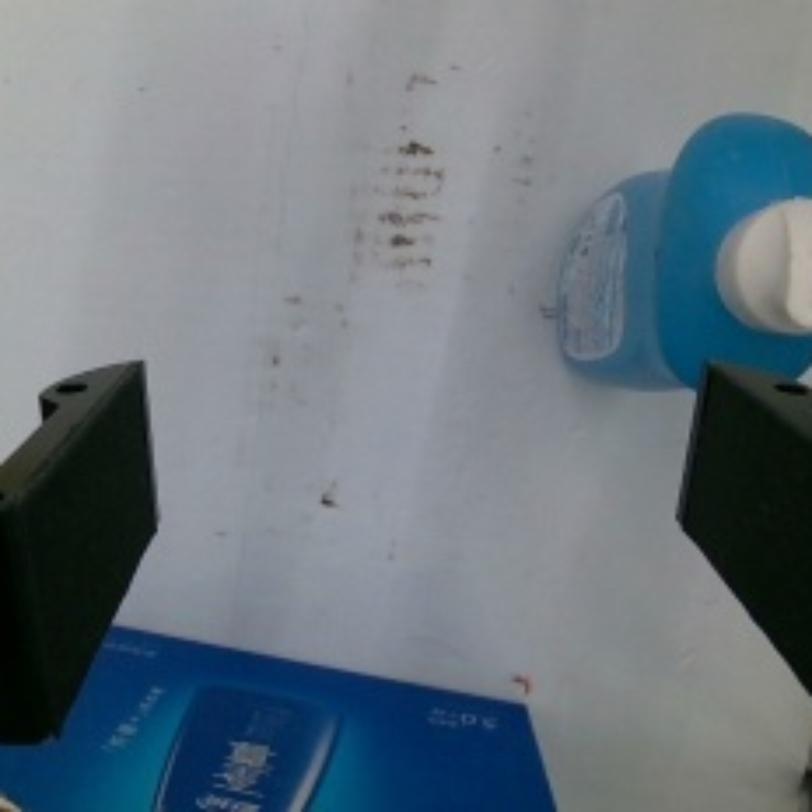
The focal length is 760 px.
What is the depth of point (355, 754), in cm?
31.7
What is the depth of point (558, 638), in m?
0.384
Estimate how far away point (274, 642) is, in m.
0.396
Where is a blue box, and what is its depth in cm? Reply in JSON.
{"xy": [211, 729], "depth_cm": 31.6}
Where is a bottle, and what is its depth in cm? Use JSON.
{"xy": [712, 267], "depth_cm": 20.1}
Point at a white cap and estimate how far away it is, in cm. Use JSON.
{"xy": [789, 267], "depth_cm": 17.5}
